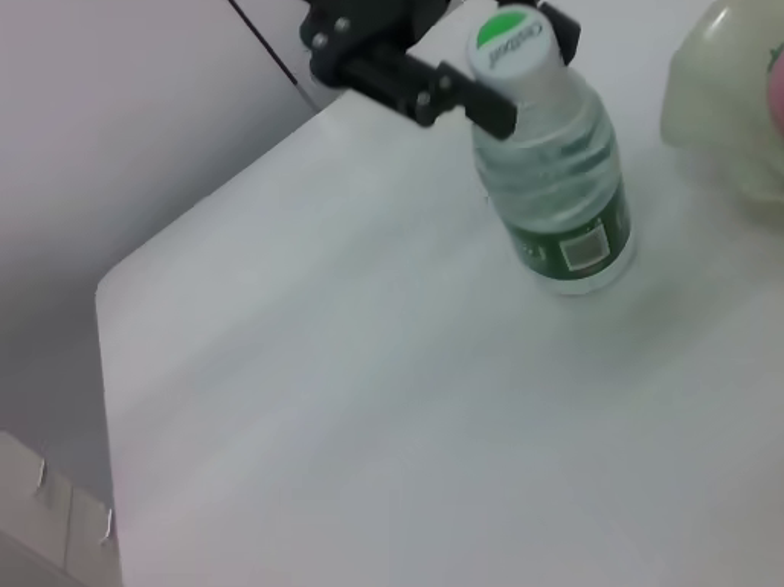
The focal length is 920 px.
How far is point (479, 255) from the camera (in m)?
0.543
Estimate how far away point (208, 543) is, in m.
0.479
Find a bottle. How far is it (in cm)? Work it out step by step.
Pixel: (554, 185)
Edges: (478, 172), (612, 127)
Span in the image = √((612 − 478)² + (172 − 127)²) = 141 px
Physical span ≈ 6.0 cm
Distance from the camera = focal length × physical span ÷ span in the image = 920 × 6.0 ÷ 141 = 39.1 cm
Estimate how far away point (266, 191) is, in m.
0.761
